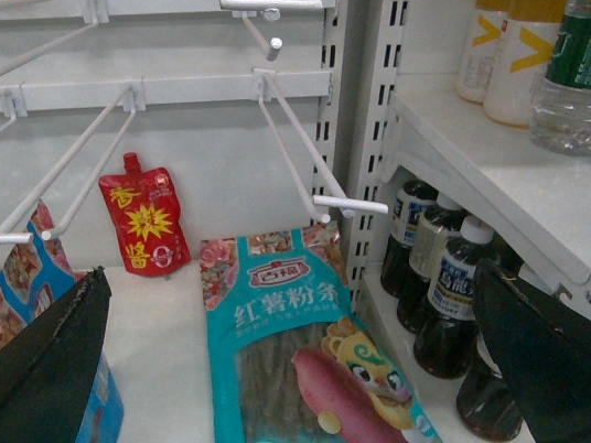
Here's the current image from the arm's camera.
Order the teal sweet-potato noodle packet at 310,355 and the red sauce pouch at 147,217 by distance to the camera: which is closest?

the teal sweet-potato noodle packet

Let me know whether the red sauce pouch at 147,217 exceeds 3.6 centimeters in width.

yep

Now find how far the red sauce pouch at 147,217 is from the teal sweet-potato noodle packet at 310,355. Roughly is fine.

around 27 centimeters

